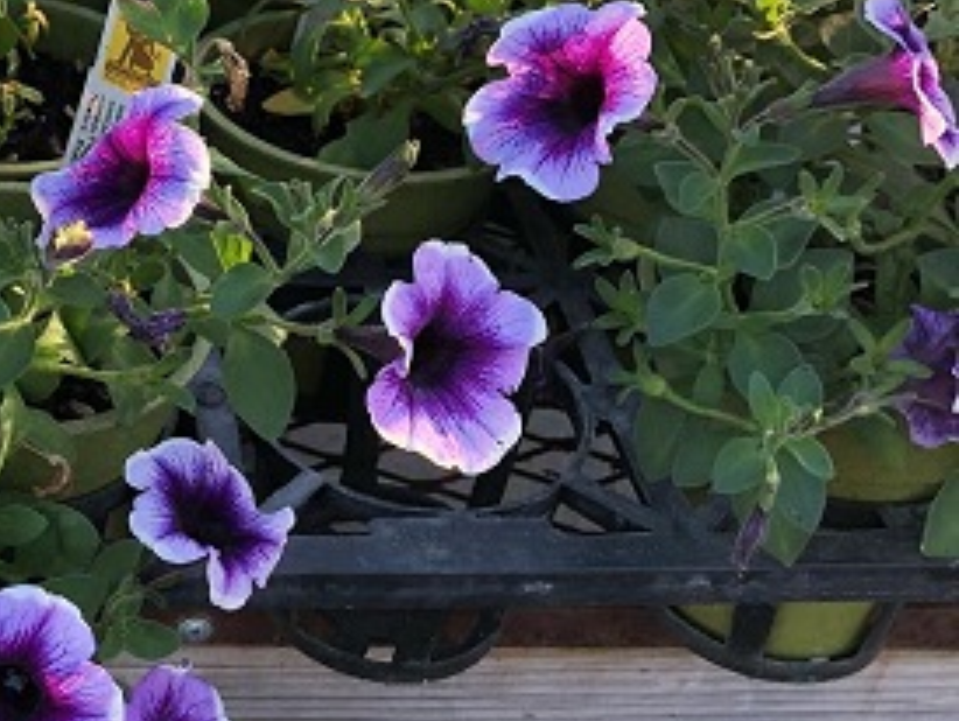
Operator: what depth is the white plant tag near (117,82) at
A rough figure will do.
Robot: It's roughly 110 cm from the lens.
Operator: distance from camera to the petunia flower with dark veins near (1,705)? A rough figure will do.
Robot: I'd say 96 cm.
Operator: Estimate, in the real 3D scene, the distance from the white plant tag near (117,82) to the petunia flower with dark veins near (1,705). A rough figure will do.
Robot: roughly 24 cm
